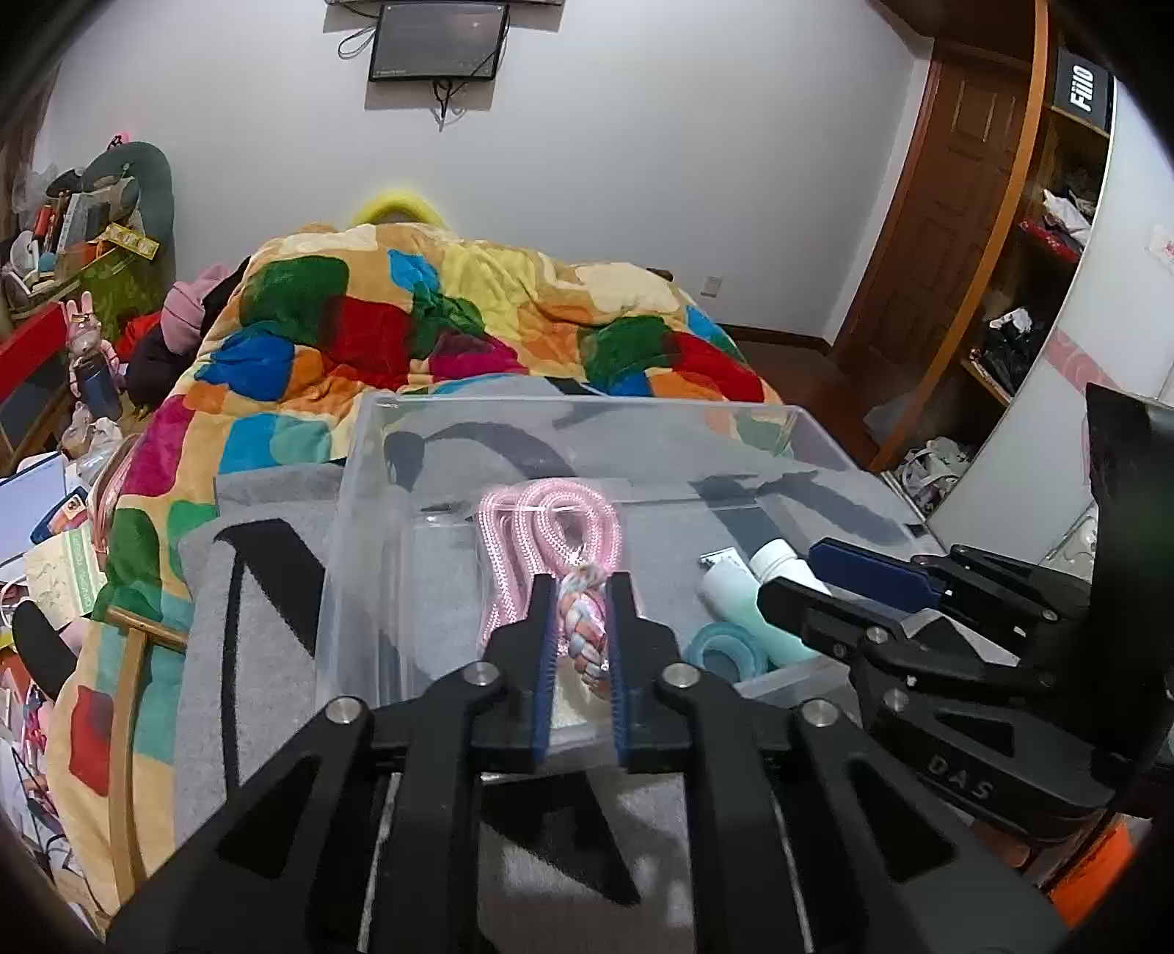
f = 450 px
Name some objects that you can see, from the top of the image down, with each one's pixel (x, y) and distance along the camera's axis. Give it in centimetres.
- colorful patchwork blanket: [318, 318]; 48.4 cm
- pink rope: [564, 529]; 22.6 cm
- clear plastic bin: [402, 608]; 19.0 cm
- teal tape roll: [724, 649]; 18.9 cm

